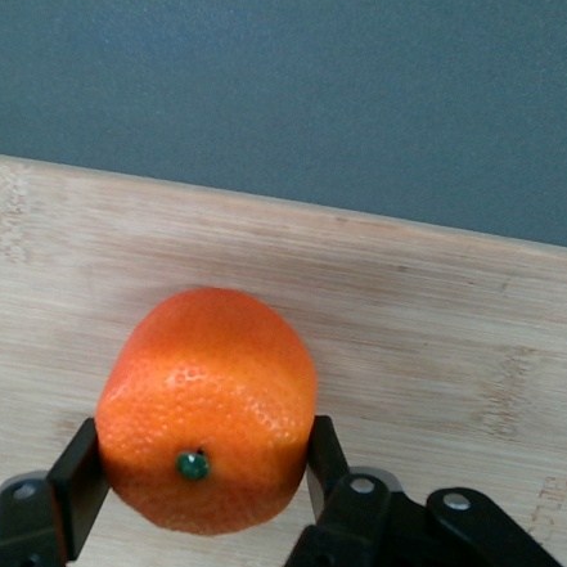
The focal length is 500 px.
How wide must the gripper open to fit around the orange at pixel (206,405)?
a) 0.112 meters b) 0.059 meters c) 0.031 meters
b)
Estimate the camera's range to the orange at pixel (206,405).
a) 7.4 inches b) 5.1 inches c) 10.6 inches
b)
